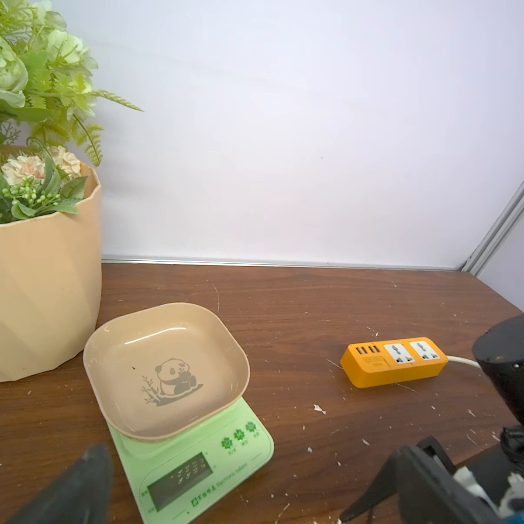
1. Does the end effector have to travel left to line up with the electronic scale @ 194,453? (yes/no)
Yes.
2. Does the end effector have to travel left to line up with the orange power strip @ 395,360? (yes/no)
No.
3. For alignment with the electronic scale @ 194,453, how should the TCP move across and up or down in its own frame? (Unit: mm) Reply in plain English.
In the gripper's frame, pointing the fingers straight at the electronic scale @ 194,453 calls for a shift of 52 mm left and 165 mm down.
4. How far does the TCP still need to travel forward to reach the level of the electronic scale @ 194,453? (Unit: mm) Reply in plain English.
The forward distance from the fingertips along the gripper's pointing direction to the electronic scale @ 194,453 is 115 mm.
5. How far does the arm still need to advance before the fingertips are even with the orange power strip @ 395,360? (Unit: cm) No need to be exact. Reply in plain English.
Moving straight along its axis, the tool tip reaches the level of the orange power strip @ 395,360 after 26 cm.
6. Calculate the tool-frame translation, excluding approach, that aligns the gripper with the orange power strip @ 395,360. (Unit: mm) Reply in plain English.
To line the gripper up with the orange power strip @ 395,360 in its own frame, it should move 204 mm right and 187 mm down.
